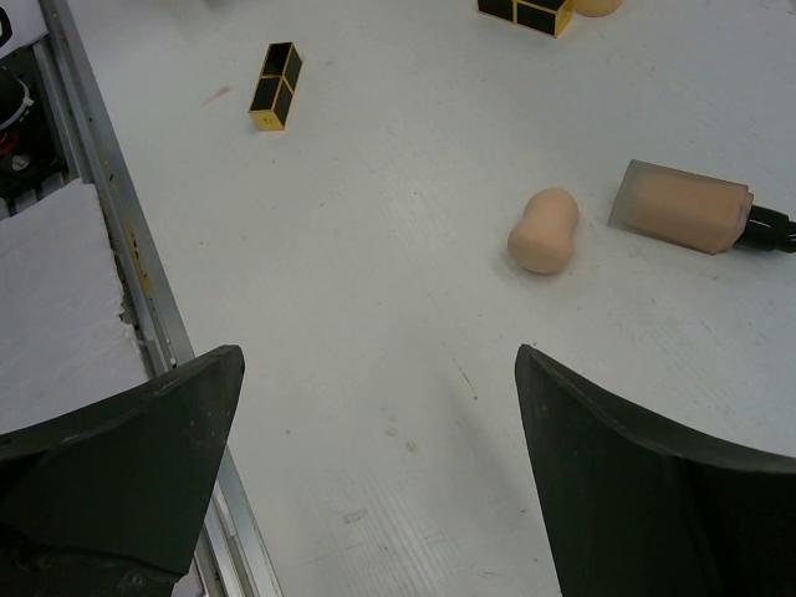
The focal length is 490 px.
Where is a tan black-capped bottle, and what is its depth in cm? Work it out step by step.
Pixel: (698, 212)
Endpoints: (699, 248), (715, 179)
Apparent size = √((715 - 699)² + (248 - 179)²) = 71 px
Actual size ≈ 4.0 cm
Depth = focal length · actual size / apparent size = 490 · 4.0 / 71 = 27.6 cm
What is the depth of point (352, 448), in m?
0.299
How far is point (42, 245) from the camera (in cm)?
42.3
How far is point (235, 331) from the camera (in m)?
0.349
